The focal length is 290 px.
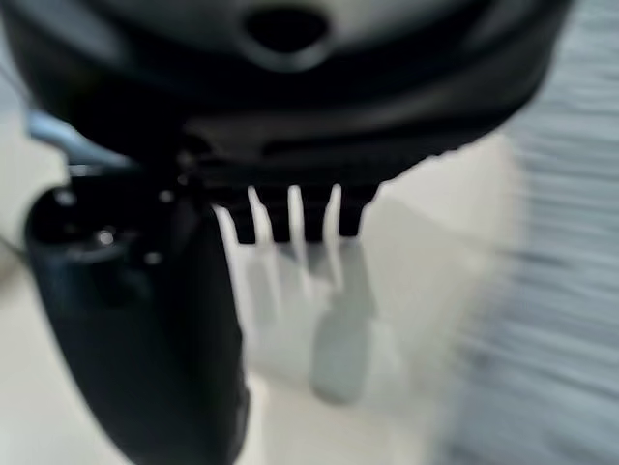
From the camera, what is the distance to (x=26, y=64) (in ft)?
0.18

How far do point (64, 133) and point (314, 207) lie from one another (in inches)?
3.60

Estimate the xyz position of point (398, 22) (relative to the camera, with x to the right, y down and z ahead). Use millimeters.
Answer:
(16, -40, 53)

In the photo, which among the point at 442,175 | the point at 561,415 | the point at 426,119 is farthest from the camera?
the point at 442,175

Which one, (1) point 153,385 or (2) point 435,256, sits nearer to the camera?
(1) point 153,385

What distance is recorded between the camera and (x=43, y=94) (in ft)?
0.20

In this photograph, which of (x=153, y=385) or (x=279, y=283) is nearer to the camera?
(x=153, y=385)

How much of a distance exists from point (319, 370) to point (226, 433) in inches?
3.63

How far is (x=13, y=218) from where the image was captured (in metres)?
0.27

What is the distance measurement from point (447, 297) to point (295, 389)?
9.5cm

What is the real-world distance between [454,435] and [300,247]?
120 millimetres

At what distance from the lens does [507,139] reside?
188 millimetres

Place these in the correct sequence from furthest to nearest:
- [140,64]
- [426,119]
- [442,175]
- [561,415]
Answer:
[442,175]
[561,415]
[426,119]
[140,64]

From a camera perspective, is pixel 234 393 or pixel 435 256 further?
pixel 435 256

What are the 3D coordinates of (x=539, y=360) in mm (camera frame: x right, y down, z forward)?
(110, 57, 140)

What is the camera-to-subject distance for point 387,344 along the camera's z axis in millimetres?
160

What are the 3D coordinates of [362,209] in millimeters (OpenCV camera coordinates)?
(28, -17, 150)

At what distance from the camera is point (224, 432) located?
2.89 inches

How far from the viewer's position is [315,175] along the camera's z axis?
84 mm

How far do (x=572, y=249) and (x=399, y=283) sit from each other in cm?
9.0

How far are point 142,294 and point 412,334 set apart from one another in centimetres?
14.2

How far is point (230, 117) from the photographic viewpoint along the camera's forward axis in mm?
61

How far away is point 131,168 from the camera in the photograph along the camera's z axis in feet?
0.20
